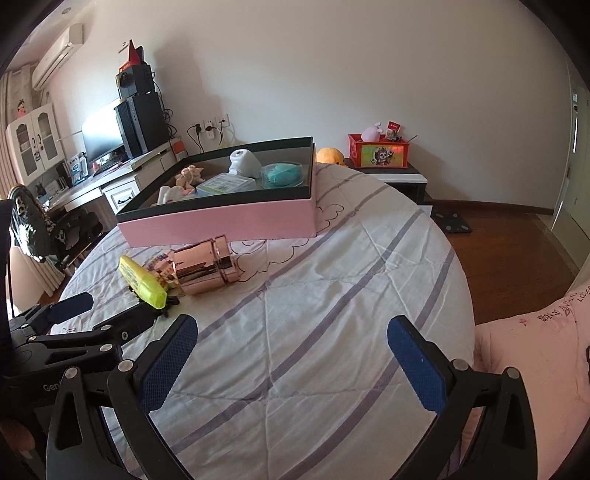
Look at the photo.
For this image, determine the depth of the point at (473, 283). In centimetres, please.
around 94.6 centimetres

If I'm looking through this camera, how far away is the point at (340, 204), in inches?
around 11.4 inches

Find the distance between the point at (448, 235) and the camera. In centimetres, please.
around 126.2 centimetres

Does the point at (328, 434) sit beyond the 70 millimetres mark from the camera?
yes

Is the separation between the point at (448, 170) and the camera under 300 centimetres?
yes

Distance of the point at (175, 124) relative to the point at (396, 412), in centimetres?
around 169.8 centimetres

